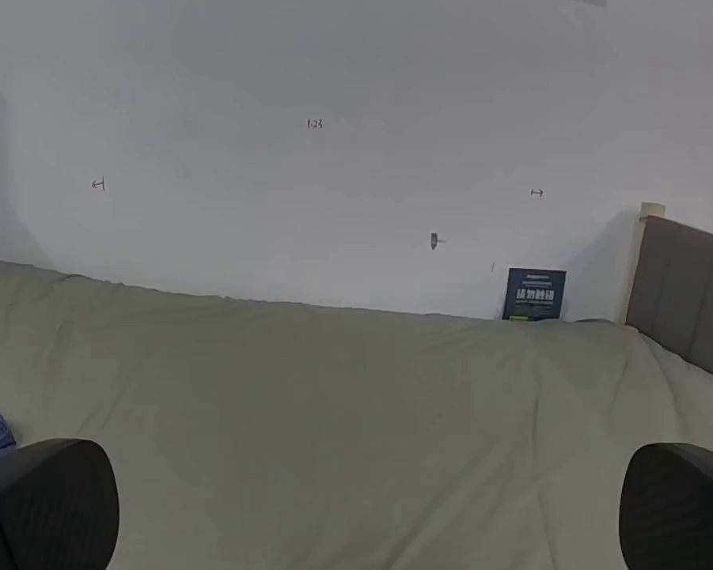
1. What depth does the camera see pixel [682, 175] at? Use a full sentence.
Looking through the camera, pixel [682, 175] is about 1092mm away.
2. What depth does the camera see pixel [297, 178] at? Use a full sentence.
Looking through the camera, pixel [297, 178] is about 1150mm away.
3. What depth does the camera see pixel [28, 331] at? Use a full sentence.
Looking through the camera, pixel [28, 331] is about 792mm away.
